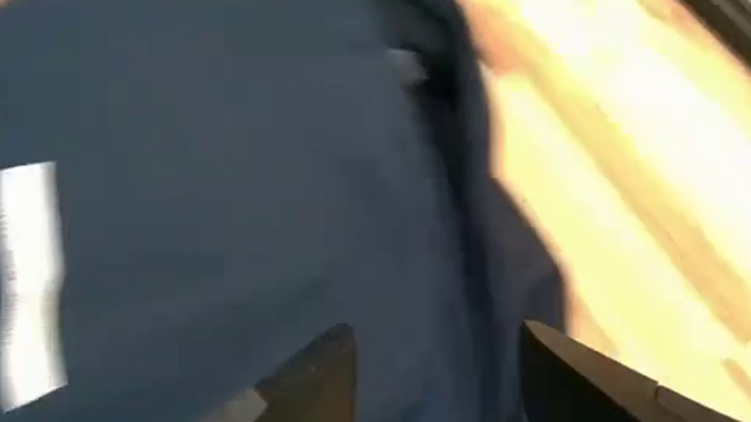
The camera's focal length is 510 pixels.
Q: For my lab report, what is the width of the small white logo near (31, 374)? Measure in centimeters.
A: About 3 centimeters.
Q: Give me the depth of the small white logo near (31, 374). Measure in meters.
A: About 0.21 meters from the camera.
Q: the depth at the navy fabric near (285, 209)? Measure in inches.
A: The depth is 9 inches.
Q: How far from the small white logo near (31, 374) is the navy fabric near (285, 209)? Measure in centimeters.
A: It comes to 13 centimeters.
